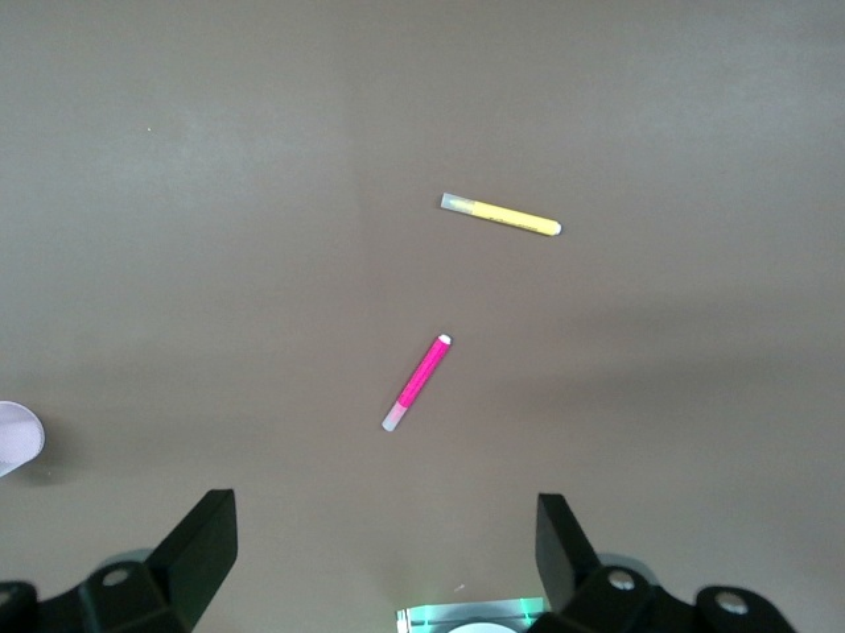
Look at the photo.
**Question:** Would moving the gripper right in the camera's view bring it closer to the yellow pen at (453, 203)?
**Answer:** yes

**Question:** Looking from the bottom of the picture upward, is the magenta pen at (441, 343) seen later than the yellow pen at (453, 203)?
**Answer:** no

